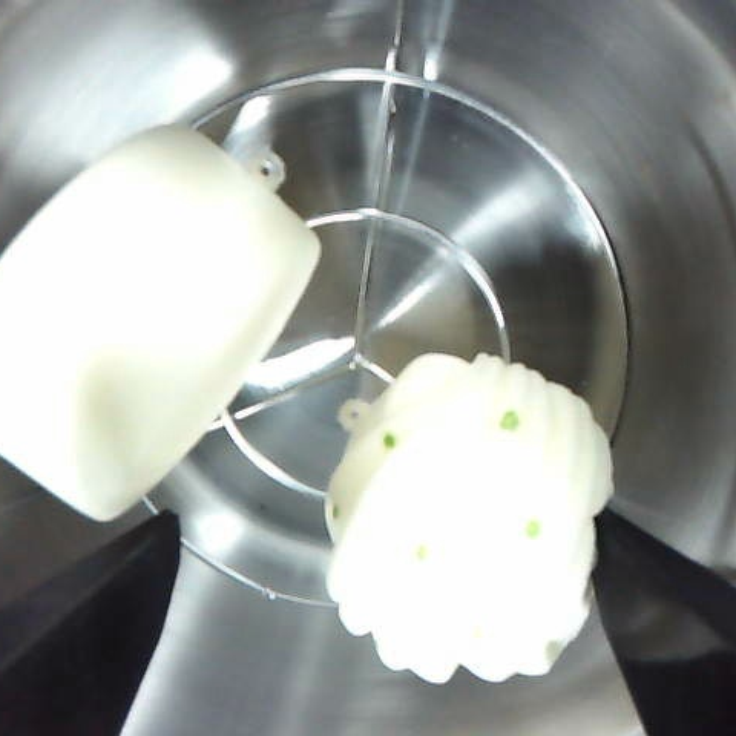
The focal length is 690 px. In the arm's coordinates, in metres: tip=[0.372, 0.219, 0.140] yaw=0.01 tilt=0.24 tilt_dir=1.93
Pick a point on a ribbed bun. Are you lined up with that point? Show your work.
Ribbed bun: pixel (473, 514)
Going straight down, the gripper lands at: (388, 531)
Error right in the image ≈ 0.014 m
Error up in the image ≈ 0.008 m
Image right, in the arm's axes = (cos(yaw), sin(yaw)) = (cos(0.01), sin(0.01)) = (1.000, 0.010)
Image up, in the arm's axes = (-sin(yaw), cos(yaw)) = (-0.010, 1.000)
Move = error right × image right + error up × image up = 0.014 × (1.000, 0.010) + 0.008 × (-0.010, 1.000) = (0.014, 0.008) m
Goal = tip + move = (0.372, 0.219) + (0.014, 0.008) = (0.386, 0.227) m
Length of the move = √(0.014² + 0.008²) = 0.016 m
Lined up (within 0.02 m)? 0.016 < 0.02, so yes
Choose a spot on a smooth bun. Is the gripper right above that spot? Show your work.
Smooth bun: pixel (124, 336)
Going straight down, the gripper lands at: (388, 531)
Error right in the image ≈ -0.036 m
Error up in the image ≈ 0.036 m
Image right, in the arm's axes = (cos(yaw), sin(yaw)) = (cos(0.01), sin(0.01)) = (1.000, 0.010)
Image up, in the arm's axes = (-sin(yaw), cos(yaw)) = (-0.010, 1.000)
Move = error right × image right + error up × image up = -0.036 × (1.000, 0.010) + 0.036 × (-0.010, 1.000) = (-0.036, 0.036) m
Goal = tip + move = (0.372, 0.219) + (-0.036, 0.036) = (0.336, 0.255) m
Length of the move = √((-0.036)² + 0.036²) = 0.051 m
Lined up (within 0.02 m)? 0.051 ≥ 0.02, so no
